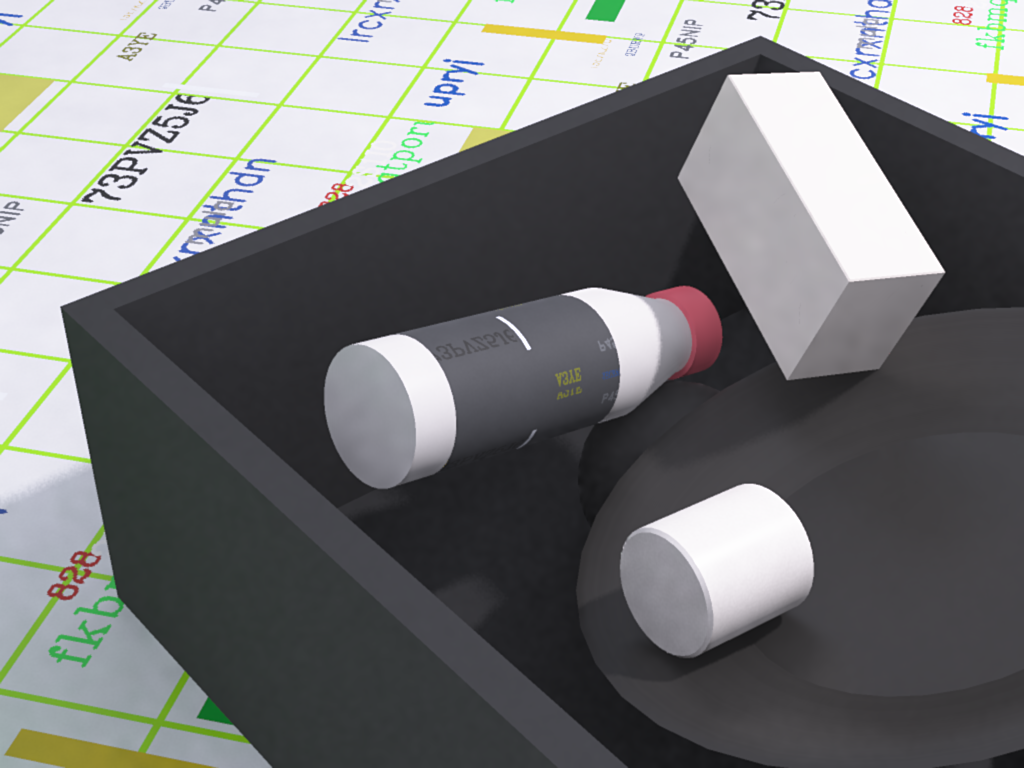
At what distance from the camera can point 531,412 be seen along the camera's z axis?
0.533 meters

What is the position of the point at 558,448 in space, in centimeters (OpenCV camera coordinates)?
(1.8, 2.4, 67.0)

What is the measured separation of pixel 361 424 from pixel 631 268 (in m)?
0.197

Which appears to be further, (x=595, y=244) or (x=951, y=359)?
(x=595, y=244)

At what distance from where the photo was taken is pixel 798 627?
0.499 metres

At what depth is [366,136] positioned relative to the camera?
882 millimetres

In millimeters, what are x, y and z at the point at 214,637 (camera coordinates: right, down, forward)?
(-91, 78, 544)

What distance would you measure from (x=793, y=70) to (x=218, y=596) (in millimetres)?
299

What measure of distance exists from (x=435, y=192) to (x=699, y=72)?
0.413 ft

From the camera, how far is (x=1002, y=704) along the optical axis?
1.443 ft

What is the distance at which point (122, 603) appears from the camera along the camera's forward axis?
609mm

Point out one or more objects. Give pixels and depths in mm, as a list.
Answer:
- cylinder (716,569): 471 mm

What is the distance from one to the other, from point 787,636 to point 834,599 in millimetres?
18

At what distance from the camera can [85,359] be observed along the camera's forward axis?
0.541m

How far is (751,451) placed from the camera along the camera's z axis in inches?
22.20

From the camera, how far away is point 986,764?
54.0 cm

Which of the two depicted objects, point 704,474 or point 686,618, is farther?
point 704,474

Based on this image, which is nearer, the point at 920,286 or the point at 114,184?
the point at 920,286
